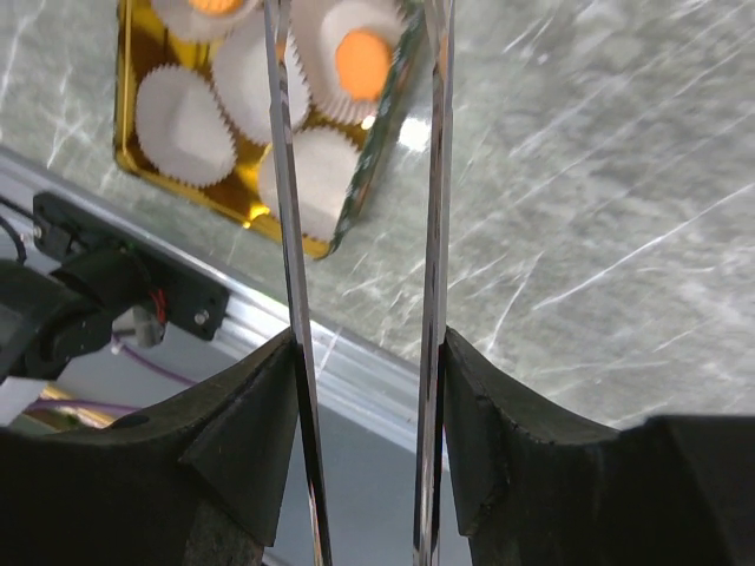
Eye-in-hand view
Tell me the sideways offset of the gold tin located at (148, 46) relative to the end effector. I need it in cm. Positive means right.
-15.2

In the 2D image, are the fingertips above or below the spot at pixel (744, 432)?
above

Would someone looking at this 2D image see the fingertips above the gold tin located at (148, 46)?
no

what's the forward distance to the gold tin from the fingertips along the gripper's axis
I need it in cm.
22.6

